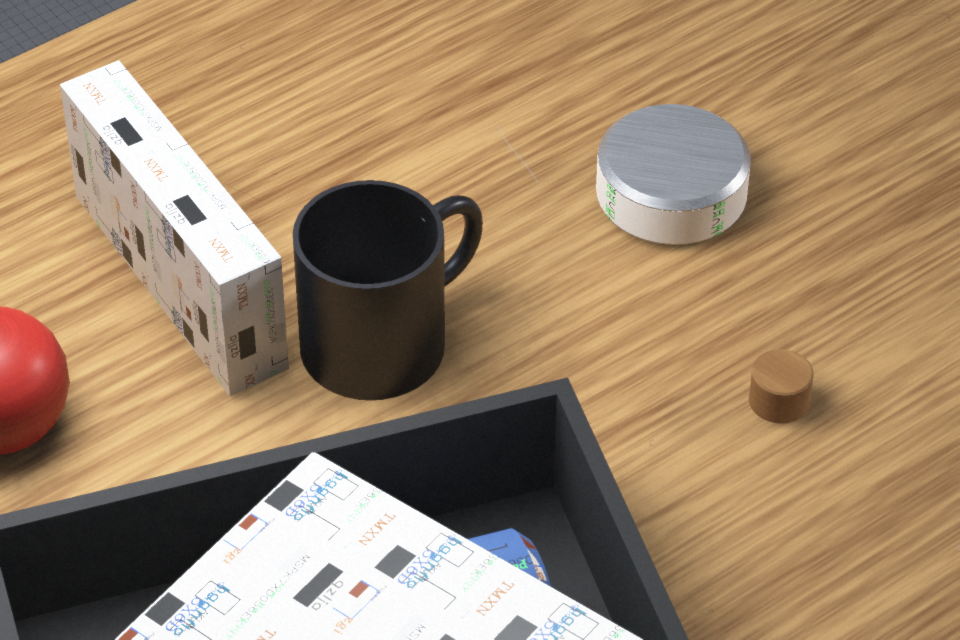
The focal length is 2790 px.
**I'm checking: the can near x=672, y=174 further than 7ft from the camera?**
no

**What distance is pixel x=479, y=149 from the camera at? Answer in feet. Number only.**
5.2

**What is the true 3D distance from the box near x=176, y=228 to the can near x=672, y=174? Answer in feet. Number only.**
0.9

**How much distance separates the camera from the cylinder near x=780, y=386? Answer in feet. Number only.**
4.7

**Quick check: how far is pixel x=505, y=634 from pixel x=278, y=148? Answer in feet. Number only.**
1.6

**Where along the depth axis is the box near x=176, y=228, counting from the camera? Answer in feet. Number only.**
4.7

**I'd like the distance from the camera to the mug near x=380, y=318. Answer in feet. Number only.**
4.7

